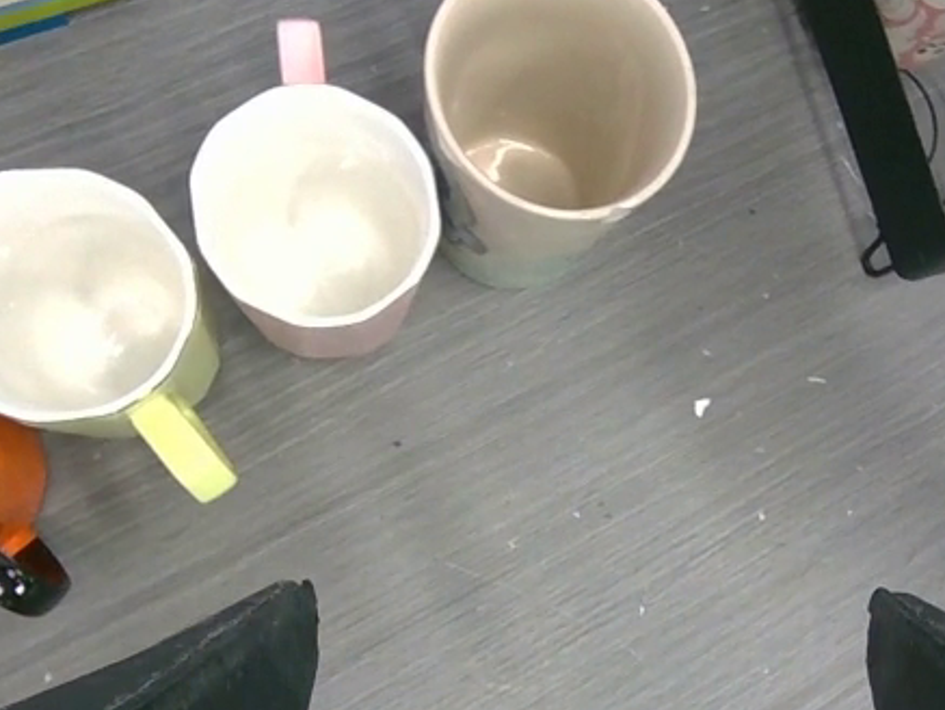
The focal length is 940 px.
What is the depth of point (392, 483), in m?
0.429
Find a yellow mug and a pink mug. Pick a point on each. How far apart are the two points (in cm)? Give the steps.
Yellow mug: pixel (61, 330), depth: about 30.3 cm
Pink mug: pixel (316, 211), depth: about 32.8 cm
Difference in the image plane: about 8.9 cm
Depth difference = 32.8 - 30.3 = 2.5 cm
Total distance = sqrt(difference in the image plane^2 + depth difference^2) = sqrt(8.9^2 + 2.5^2) = 9.2 cm
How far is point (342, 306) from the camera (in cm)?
32.8
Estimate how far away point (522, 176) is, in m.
0.446
